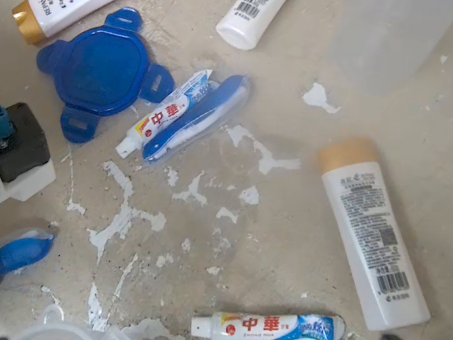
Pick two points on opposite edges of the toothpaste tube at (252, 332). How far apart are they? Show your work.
Real size: about 9.8 cm
Edges: (190, 329), (342, 337)
Apparent size = sqrt((342 - 190)^2 + (337 - 329)^2) = 152 px
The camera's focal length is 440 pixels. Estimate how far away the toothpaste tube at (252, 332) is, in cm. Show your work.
Distance from the camera = focal length * real size / apparent size = 440 * 9.8 / 152 = 28.4 cm
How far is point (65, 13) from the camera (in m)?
0.403
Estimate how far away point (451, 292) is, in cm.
29.8
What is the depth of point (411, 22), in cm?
27.7
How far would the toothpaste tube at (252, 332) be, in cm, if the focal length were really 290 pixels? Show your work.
Distance from the camera = focal length * real size / apparent size = 290 * 9.8 / 152 = 18.7 cm
